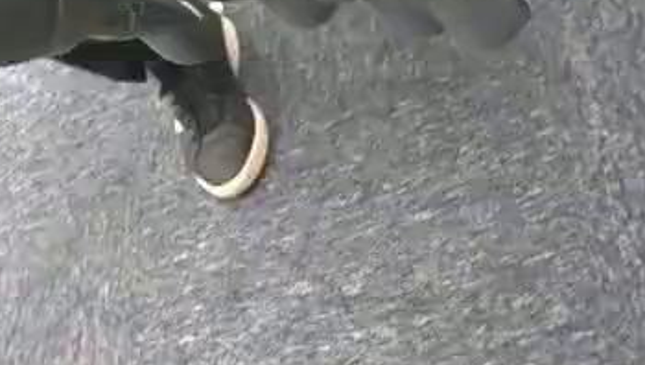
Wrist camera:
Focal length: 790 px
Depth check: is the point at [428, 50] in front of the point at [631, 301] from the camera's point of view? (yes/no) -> no
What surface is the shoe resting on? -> A grey carpet
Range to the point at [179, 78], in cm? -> roughly 82.8 cm
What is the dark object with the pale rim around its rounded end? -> A shoe
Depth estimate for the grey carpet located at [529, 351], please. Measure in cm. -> roughly 57.8 cm
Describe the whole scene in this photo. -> The camera looks down at a speckled grey carpet that fills most of the view. A dark shoe with a pale sole is at the upper left, near dark shapes along the top edge. The rest of the floor is empty, and the picture is somewhat blurry.
